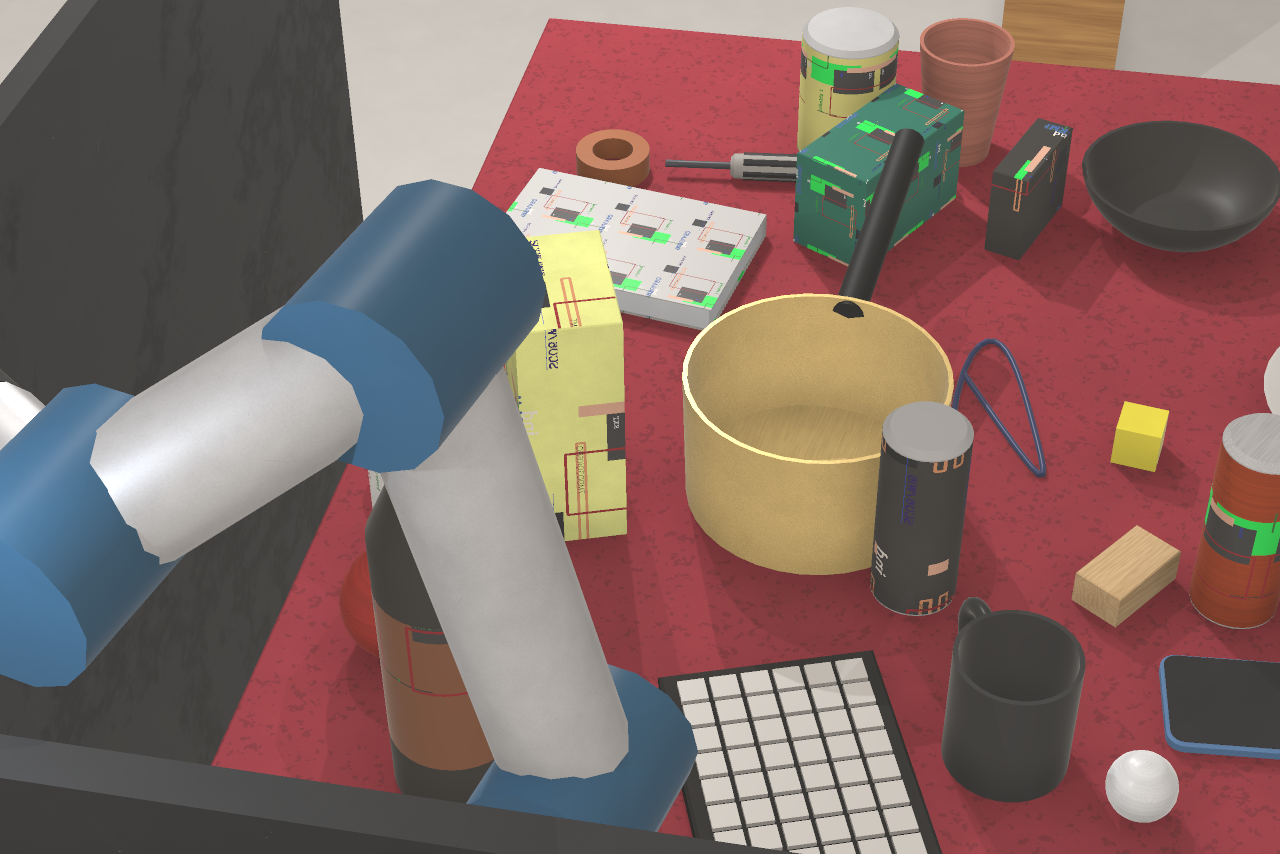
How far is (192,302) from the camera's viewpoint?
1676 millimetres

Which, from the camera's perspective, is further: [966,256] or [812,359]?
[966,256]

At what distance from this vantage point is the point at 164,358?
1.63 metres

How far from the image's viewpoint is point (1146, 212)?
165.7 cm

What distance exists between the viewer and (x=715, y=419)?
145.6cm

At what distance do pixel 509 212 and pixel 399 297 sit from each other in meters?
0.80

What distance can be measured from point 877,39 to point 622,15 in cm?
179.1

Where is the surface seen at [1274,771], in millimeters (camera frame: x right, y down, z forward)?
(361, 196, 1240)

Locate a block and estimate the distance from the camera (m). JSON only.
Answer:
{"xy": [1126, 575], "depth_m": 1.327}

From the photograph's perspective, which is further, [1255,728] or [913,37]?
[913,37]

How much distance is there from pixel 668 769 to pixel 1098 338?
641 millimetres

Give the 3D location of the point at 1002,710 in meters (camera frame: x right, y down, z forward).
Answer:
(0.196, 0.154, 1.179)

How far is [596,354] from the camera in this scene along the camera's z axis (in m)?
1.30

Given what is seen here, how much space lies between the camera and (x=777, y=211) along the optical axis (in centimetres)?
167.0

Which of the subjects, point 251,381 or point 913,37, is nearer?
point 251,381

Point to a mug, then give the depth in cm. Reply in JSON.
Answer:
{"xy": [1003, 730], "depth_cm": 118.8}

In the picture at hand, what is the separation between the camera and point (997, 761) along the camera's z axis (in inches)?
47.44

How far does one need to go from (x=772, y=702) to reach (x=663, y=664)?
0.263ft

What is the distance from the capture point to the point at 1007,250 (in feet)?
5.31
